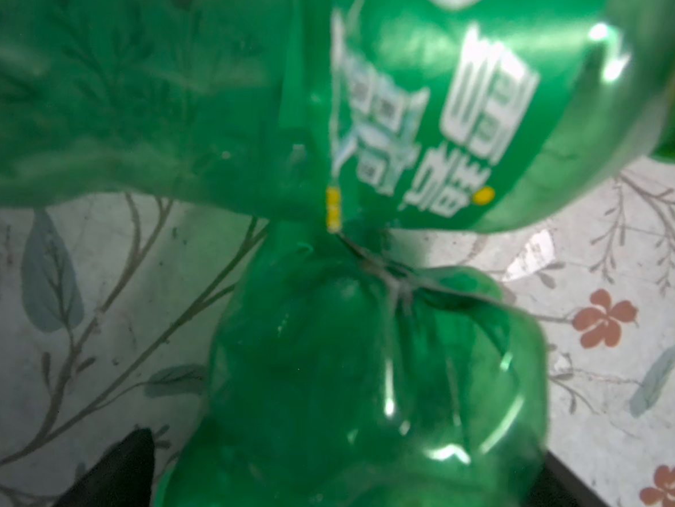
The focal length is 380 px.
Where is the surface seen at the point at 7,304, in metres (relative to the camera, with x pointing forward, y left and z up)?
(0.093, 0.081, -0.012)

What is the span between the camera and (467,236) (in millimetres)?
105

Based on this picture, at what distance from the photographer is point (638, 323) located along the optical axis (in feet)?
0.389

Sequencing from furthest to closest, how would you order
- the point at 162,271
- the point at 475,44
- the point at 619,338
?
the point at 619,338 > the point at 162,271 > the point at 475,44

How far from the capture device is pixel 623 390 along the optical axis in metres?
0.123

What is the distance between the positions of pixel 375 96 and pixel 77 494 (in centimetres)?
8.5

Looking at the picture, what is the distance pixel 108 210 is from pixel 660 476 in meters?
0.183

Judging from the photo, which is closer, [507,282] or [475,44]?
[475,44]

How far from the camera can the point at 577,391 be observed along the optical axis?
4.76 inches

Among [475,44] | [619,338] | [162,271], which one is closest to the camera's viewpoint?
[475,44]

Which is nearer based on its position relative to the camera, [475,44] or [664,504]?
[475,44]

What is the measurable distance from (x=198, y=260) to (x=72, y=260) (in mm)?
30

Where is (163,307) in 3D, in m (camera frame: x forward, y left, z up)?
(0.098, 0.045, -0.013)

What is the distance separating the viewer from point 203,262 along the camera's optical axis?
9.7 centimetres

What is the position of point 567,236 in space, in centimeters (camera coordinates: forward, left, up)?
(10.9, -6.4, 0.5)

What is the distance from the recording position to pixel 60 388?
9.9 centimetres

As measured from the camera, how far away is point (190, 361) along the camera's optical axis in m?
0.102

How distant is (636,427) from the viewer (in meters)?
0.127

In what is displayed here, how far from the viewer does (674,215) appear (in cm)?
11.3

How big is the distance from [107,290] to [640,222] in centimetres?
14.6

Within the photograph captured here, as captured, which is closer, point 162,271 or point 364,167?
point 364,167

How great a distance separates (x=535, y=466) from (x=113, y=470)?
3.17 inches
